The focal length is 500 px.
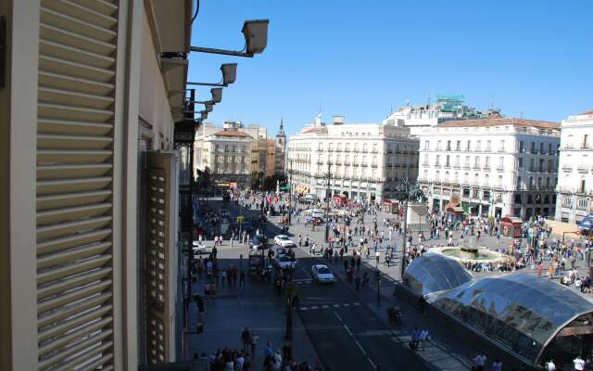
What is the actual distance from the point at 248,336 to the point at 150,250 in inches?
489

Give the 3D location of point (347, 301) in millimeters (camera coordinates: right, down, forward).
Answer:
(2237, 5059, 21672)

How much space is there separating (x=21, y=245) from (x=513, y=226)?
44.8m

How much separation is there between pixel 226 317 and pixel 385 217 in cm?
3634

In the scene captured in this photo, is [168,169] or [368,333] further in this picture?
[368,333]

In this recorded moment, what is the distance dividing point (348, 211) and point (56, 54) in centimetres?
5410

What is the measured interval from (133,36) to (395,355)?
50.5 feet

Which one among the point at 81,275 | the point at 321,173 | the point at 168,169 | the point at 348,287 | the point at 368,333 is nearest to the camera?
the point at 81,275

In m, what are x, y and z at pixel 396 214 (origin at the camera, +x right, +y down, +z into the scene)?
(11.04, 3.24, 55.22)

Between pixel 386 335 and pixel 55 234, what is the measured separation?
56.5ft

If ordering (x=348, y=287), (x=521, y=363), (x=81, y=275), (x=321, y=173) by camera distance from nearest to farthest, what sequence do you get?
(x=81, y=275) < (x=521, y=363) < (x=348, y=287) < (x=321, y=173)

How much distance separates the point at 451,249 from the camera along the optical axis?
101 ft

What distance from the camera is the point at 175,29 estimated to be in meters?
4.93

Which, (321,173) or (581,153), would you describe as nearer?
(581,153)

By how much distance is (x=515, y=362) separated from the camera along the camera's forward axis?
14977mm

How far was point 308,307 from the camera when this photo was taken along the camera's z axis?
20.6 m

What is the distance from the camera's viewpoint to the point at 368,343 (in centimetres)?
1670

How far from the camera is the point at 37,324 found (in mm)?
1700

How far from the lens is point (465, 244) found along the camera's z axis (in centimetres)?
3175

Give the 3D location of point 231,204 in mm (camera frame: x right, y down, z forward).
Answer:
(-8028, 2335, 61219)

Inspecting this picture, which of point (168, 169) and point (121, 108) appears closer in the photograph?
point (121, 108)

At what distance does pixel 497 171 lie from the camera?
5453 cm

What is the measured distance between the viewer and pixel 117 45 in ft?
7.00
